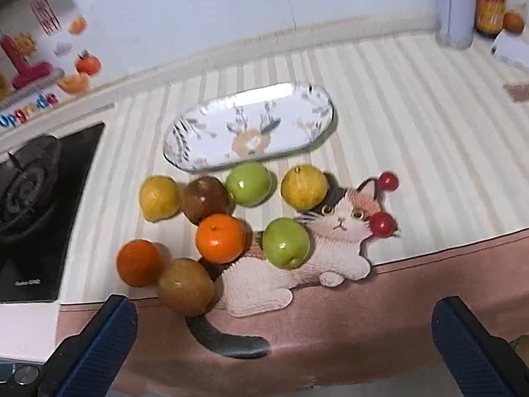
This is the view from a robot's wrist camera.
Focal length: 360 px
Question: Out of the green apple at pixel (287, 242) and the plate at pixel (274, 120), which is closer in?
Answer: The green apple

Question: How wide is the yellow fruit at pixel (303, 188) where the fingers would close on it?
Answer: 5.7 centimetres

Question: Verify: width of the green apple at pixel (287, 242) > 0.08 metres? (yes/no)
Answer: No

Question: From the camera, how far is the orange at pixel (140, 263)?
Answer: 41.9 centimetres

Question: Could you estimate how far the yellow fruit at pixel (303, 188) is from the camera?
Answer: 43.3 centimetres

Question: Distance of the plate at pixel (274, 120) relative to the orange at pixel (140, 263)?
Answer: 30.6 centimetres

